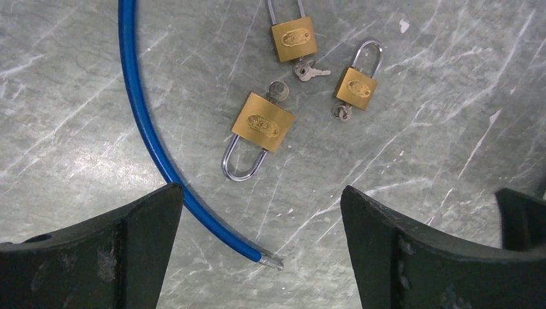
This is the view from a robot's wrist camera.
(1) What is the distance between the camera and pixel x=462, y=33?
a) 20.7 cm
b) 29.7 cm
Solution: b
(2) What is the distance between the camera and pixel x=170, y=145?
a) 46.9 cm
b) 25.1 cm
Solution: b
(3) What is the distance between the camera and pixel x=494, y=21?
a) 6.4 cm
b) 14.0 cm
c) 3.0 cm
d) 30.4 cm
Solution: d
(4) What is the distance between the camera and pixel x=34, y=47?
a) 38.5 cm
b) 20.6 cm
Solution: b
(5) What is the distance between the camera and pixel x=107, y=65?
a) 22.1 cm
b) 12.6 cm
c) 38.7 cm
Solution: a
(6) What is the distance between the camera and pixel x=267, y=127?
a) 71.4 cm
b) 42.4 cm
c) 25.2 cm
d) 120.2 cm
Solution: c
